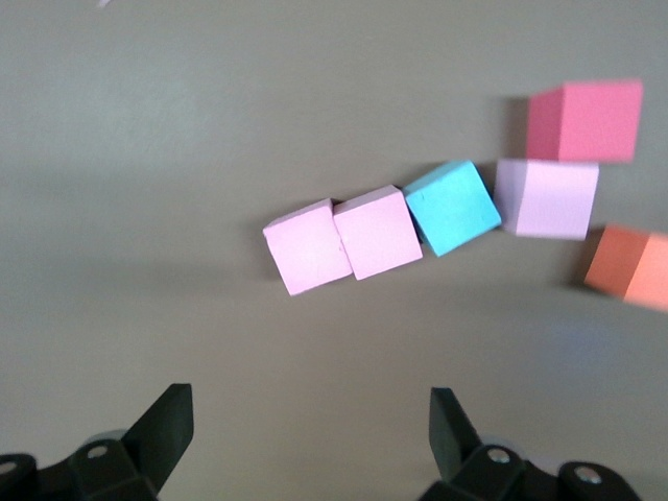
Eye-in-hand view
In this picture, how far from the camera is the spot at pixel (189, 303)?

Somewhere near 16.6 in.

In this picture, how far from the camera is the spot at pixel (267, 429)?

Somewhere near 18.0 in.

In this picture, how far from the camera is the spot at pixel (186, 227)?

Somewhere near 15.8 in.

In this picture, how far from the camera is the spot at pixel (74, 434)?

Somewhere near 18.1 in.

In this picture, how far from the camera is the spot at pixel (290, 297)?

Somewhere near 16.5 in.

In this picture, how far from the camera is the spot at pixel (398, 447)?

Somewhere near 18.1 in.

